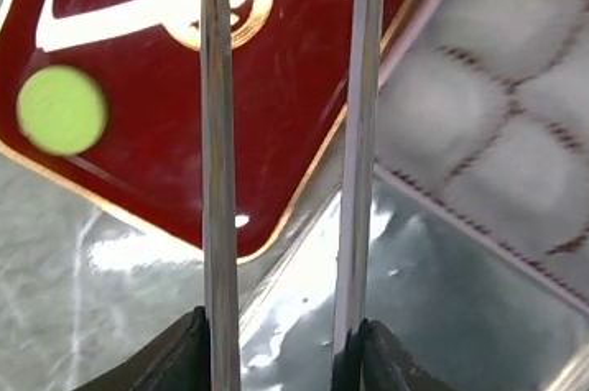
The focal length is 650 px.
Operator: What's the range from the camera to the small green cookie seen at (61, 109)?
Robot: about 32.7 cm
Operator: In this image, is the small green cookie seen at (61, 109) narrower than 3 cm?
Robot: no
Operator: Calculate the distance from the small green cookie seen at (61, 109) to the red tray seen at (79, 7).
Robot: about 5.1 cm
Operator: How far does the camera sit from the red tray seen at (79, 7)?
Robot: about 31.9 cm
